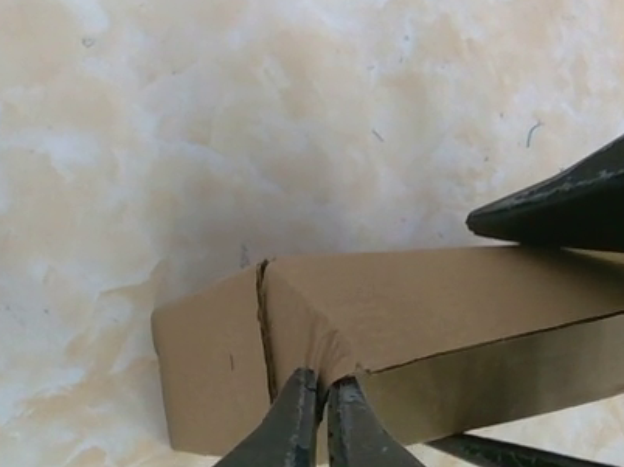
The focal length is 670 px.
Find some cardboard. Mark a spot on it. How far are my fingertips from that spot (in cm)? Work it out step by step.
Where the fingertips would meet: pixel (322, 389), depth ≈ 14.9 cm
Cardboard: pixel (488, 334), depth ≈ 16.0 cm
Ahead = object depth - fingertip depth = 16.0 - 14.9 = 1.1 cm
Right of the fingertips ≈ 3.9 cm
Down from the fingertips ≈ -1.2 cm
Distance = √(ahead² + right² + down²) = √(1.1² + 3.9² + (-1.2)²) = 4.2 cm
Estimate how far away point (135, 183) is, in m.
0.247
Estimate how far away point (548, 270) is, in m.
0.194
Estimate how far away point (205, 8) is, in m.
0.271
